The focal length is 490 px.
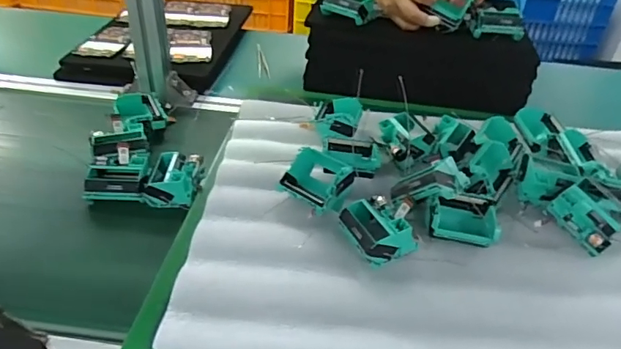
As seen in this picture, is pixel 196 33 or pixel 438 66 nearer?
pixel 438 66

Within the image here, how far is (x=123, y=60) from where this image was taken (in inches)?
31.88

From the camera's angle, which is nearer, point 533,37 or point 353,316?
point 353,316

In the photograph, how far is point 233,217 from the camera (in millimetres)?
531

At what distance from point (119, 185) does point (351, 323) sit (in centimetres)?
31.2

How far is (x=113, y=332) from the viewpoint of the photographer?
0.463m

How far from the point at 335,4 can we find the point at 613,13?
1.172m

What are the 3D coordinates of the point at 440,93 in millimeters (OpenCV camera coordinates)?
(208, -129, 777)

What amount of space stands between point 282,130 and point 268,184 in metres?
0.106

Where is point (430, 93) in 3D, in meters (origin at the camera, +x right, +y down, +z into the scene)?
(0.194, -0.130, 0.781)

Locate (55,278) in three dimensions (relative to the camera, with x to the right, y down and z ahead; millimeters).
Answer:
(-230, 93, 437)

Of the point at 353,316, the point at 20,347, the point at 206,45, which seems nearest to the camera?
the point at 20,347

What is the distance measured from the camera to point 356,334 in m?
0.418

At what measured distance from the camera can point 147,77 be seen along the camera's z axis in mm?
723

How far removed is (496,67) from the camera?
2.469 ft

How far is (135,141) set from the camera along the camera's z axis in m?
0.618

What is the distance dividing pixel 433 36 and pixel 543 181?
325mm

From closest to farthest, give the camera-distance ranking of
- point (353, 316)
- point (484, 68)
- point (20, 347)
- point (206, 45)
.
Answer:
point (20, 347) < point (353, 316) < point (484, 68) < point (206, 45)

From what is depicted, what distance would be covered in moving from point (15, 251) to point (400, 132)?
0.439 m

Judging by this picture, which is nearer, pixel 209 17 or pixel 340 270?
pixel 340 270

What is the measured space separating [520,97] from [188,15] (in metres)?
0.639

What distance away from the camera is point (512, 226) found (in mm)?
533

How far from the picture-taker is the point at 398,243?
473 mm
